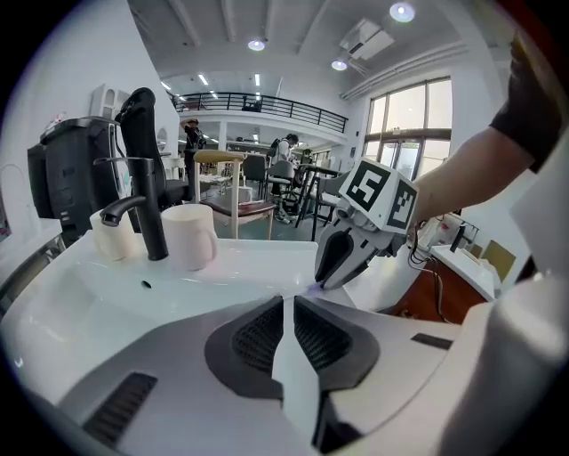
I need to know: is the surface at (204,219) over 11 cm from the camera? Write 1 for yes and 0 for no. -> 1
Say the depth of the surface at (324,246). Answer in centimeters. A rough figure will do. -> The camera is 23 cm from the surface at (324,246).
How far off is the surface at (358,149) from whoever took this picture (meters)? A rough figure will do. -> 4.36 m, roughly.
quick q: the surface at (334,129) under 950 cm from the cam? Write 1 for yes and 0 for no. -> 1
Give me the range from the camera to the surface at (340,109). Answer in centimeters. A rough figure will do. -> The surface at (340,109) sits about 440 cm away.
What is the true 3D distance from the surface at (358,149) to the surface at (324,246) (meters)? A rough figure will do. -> Close to 5.88 m.
